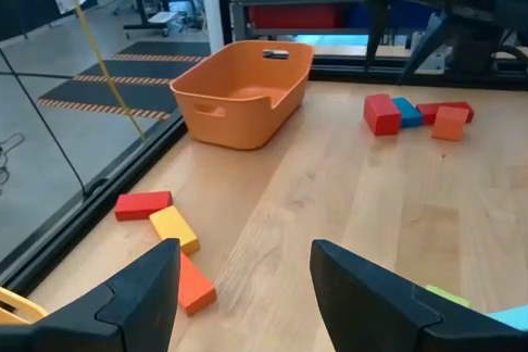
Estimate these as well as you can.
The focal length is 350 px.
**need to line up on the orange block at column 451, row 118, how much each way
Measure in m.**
right 0.267 meters / up 0.004 meters

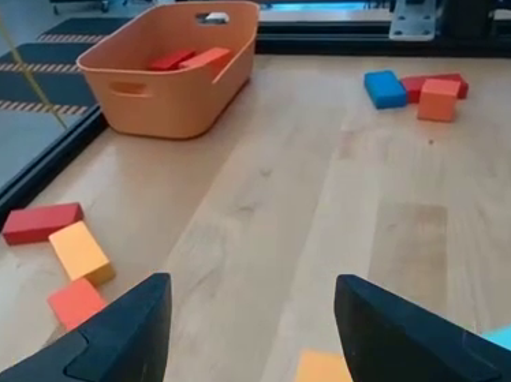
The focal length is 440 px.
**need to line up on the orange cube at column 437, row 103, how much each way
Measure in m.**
right 0.198 meters / up 0.021 meters

